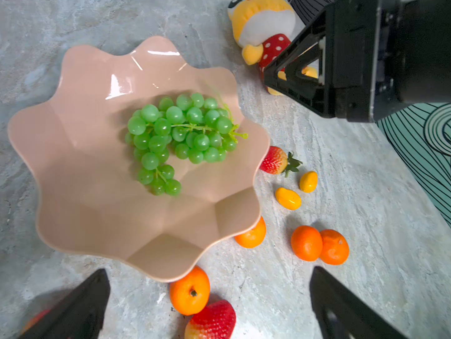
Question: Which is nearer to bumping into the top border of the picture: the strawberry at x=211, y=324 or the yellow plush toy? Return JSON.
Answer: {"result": "the yellow plush toy"}

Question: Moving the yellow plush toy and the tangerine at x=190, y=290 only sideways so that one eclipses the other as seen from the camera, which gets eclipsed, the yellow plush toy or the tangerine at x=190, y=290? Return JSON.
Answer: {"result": "the yellow plush toy"}

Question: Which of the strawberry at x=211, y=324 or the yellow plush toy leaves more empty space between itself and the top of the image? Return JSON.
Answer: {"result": "the strawberry"}

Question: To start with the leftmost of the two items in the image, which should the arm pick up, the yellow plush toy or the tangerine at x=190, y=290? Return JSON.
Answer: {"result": "the tangerine"}

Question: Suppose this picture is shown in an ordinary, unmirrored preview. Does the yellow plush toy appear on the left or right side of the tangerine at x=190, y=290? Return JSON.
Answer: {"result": "right"}

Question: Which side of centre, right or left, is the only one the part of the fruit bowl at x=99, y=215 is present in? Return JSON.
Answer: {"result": "left"}

